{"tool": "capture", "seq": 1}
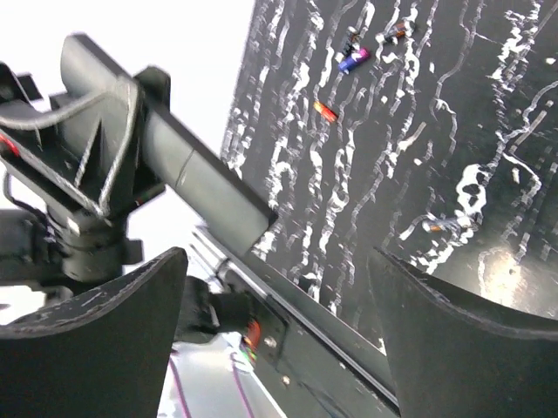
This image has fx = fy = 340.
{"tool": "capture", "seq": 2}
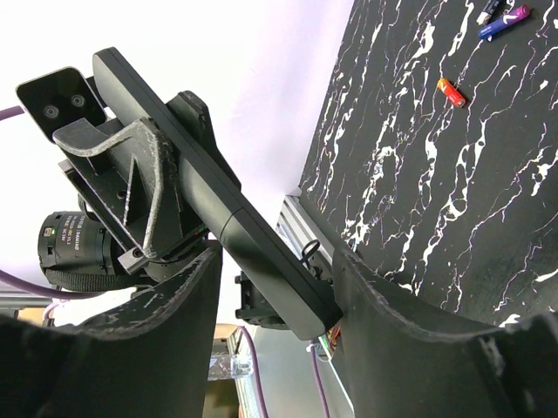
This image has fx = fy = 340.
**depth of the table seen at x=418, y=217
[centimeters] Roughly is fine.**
about 39 cm

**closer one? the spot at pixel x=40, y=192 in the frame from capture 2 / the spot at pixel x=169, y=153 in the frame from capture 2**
the spot at pixel x=169, y=153 in the frame from capture 2

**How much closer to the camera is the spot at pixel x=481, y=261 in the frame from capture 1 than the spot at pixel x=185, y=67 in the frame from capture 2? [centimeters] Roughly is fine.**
31 cm

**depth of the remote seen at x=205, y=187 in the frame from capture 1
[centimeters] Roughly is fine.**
about 18 cm

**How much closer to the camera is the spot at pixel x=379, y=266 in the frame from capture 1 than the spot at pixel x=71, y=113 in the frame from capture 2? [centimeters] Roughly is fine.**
10 cm

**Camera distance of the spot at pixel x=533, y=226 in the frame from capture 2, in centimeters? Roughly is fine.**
about 27 cm

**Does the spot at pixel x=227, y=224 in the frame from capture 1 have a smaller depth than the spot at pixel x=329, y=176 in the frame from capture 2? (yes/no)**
yes

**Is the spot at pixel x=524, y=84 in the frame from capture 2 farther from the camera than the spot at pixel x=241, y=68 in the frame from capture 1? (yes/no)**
no

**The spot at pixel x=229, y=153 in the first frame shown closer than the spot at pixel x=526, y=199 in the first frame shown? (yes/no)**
no

